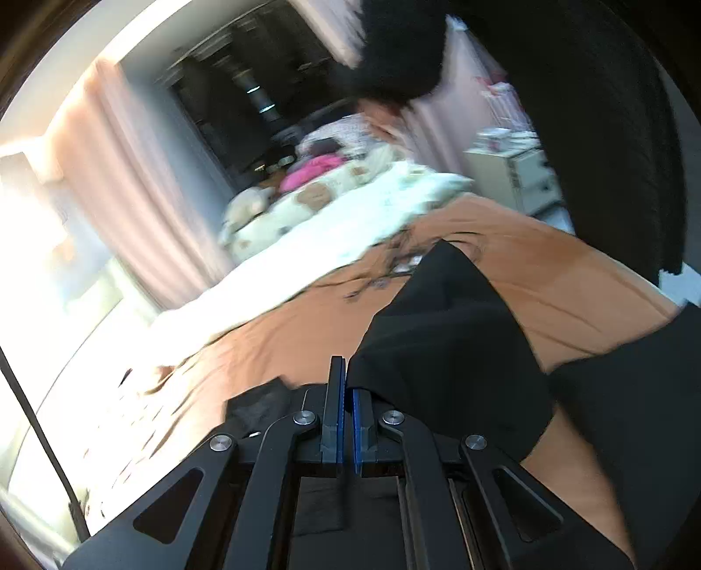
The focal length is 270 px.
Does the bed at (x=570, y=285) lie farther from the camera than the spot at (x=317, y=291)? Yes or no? no
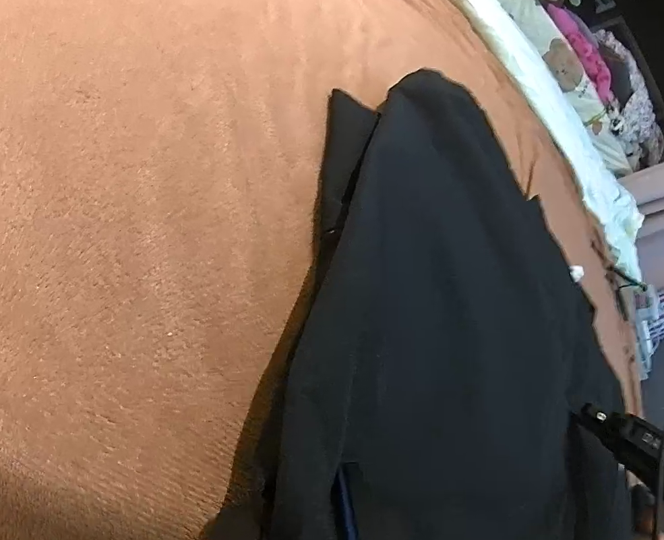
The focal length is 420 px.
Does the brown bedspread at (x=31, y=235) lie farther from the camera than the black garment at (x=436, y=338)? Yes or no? no
